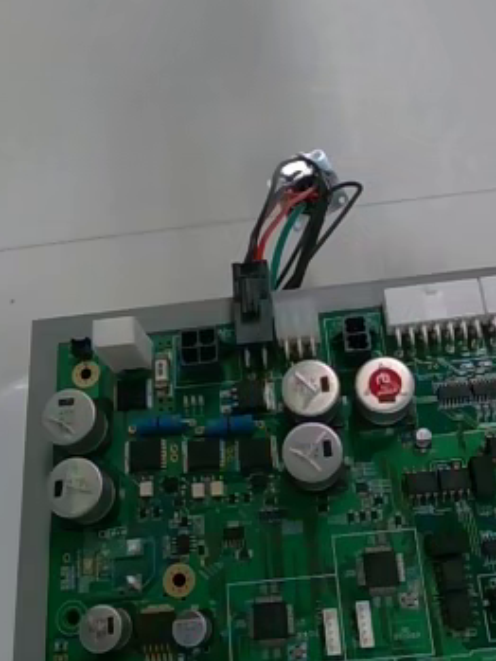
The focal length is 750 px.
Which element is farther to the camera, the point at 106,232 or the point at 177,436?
the point at 106,232

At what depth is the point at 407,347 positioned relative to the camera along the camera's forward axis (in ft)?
0.808

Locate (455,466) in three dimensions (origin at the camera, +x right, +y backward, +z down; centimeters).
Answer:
(6.4, -23.1, 4.2)

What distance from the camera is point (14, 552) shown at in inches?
14.71

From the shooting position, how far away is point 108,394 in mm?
257

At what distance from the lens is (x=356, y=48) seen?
48.2 cm

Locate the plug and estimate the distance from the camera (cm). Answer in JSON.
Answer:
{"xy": [256, 317], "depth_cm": 24.8}

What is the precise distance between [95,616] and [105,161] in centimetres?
31.9

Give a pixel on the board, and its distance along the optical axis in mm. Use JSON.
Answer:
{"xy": [336, 552], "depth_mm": 228}

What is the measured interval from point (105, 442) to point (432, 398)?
0.355 feet

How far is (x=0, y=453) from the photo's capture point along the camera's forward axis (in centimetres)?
39.7

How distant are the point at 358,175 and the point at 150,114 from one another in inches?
5.67

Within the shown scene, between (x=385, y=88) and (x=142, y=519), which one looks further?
(x=385, y=88)

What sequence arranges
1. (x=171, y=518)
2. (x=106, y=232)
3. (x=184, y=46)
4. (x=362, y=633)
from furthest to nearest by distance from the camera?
(x=184, y=46) > (x=106, y=232) > (x=171, y=518) > (x=362, y=633)

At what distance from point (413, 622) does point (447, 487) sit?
40 millimetres

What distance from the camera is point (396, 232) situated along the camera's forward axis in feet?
1.379

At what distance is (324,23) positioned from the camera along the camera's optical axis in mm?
496

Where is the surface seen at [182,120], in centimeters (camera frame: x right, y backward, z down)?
(-4.2, -47.6, -13.5)

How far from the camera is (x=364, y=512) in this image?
0.230 meters
